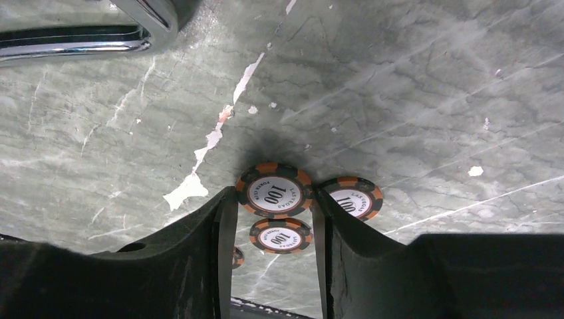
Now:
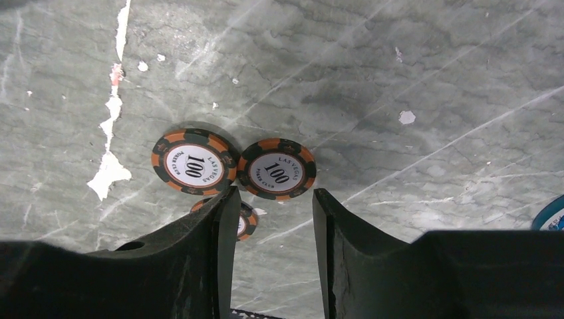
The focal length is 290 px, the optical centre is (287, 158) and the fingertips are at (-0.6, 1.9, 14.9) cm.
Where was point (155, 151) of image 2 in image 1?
[243, 179]
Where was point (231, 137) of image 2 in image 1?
[313, 172]
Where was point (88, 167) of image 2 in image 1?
[170, 183]
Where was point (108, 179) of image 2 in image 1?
[184, 194]
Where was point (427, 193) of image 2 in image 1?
[471, 229]
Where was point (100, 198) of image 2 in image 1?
[171, 208]
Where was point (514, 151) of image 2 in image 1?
[560, 204]
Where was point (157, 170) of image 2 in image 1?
[239, 194]
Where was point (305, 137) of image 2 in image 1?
[380, 178]
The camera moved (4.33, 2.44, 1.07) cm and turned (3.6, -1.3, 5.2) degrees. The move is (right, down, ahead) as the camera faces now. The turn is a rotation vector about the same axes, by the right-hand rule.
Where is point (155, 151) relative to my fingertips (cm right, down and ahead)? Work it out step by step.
Same point in image 1: (243, 179)
Lens distortion: small
Corrected for the turn = (243, 179) rotated by (-3.6, 1.3, -5.2) degrees = (252, 201)
Disparity in x = 252 - 155 = 97 px
Pixels from centre = 252 - 287 = -35 px
Depth = (focal length * move right - pixels from centre * move ahead) / disparity = (290 * 4.33 - (-35) * 1.07) / 97 = (1255.7 - (-37.45)) / 97 = 1293.15 / 97 = 13.3 cm
Right of the camera = (x - centre x) * depth / focal length = (155 - 287) * 13.3 / 290 = -6.1 cm
Down from the camera = (y - centre y) * depth / focal length = (151 - 158) * 13.3 / 290 = -0.3 cm
Offset = (right, down, depth) - fingertips = (-6.1, -0.3, 13.3) - (-0.6, 1.9, 14.9) = (-5.5, -2.2, -1.6) cm
Between the fingers? no
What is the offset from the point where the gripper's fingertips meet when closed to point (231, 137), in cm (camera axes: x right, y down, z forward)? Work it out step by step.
Same point in image 1: (313, 172)
Lens distortion: small
Corrected for the turn = (313, 172) rotated by (-3.6, 1.3, -5.2) degrees = (322, 188)
Disparity in x = 322 - 231 = 91 px
Pixels from centre = 322 - 287 = 35 px
Depth = (focal length * move right - pixels from centre * move ahead) / disparity = (290 * 4.33 - 35 * 1.07) / 91 = (1255.7 - 37.45) / 91 = 1218.25 / 91 = 13.4 cm
Right of the camera = (x - centre x) * depth / focal length = (231 - 287) * 13.4 / 290 = -2.6 cm
Down from the camera = (y - centre y) * depth / focal length = (137 - 158) * 13.4 / 290 = -1.0 cm
Offset = (right, down, depth) - fingertips = (-2.6, -1.0, 13.4) - (-0.6, 1.9, 14.9) = (-2.0, -2.9, -1.5) cm
Between the fingers? no
